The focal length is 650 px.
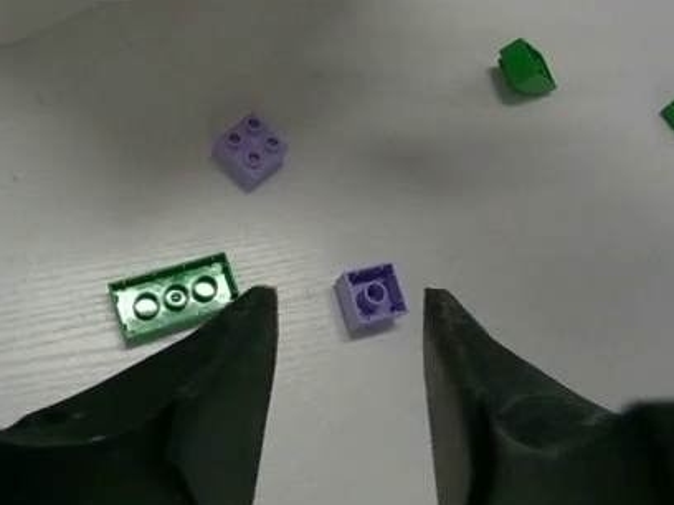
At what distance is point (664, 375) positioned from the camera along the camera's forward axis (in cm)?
44.0

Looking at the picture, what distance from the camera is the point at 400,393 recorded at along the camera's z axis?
381 millimetres

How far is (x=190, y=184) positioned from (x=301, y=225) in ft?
0.229

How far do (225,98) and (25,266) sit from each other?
0.505ft

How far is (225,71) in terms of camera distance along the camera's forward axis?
1.366 feet

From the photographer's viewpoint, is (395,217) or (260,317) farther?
(395,217)

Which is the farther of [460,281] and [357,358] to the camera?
[460,281]

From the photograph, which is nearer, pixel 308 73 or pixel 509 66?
pixel 308 73

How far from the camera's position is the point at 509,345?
0.413 meters

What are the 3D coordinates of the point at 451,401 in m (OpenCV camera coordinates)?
(0.017, 0.022, 0.095)

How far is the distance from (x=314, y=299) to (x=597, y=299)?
20.3 centimetres

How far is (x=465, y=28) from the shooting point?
0.490 meters

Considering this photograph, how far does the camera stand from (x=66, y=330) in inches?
13.41

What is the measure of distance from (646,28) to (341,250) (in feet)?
1.225

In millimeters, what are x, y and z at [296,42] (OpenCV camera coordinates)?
(-27, -144, 440)

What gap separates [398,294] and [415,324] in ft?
0.092

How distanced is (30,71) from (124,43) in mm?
57

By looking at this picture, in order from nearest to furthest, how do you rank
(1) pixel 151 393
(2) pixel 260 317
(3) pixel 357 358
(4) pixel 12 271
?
(1) pixel 151 393
(2) pixel 260 317
(4) pixel 12 271
(3) pixel 357 358

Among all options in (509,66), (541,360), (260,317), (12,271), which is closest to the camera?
(260,317)

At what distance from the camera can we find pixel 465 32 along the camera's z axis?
1.607 ft

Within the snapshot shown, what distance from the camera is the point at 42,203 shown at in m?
0.357

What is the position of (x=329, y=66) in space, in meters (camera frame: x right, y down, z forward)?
(-0.005, -0.128, 0.442)

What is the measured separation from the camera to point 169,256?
36.8cm
